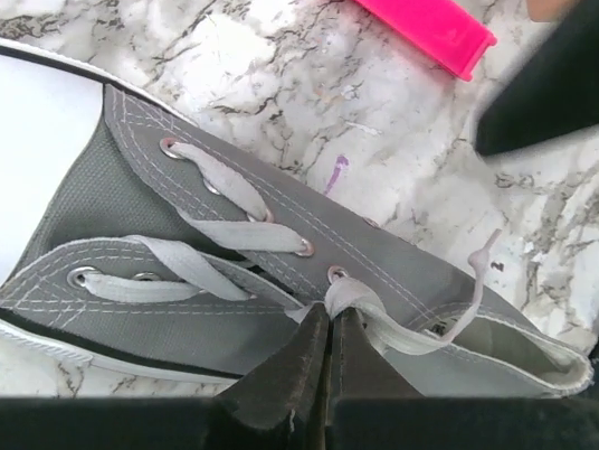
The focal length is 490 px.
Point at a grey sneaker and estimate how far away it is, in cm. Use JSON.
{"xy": [107, 235], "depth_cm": 13.8}
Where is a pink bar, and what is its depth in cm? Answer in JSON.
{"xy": [407, 1], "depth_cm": 22.1}
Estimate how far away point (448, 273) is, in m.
0.19
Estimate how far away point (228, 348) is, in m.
0.17
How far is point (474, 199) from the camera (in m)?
0.26
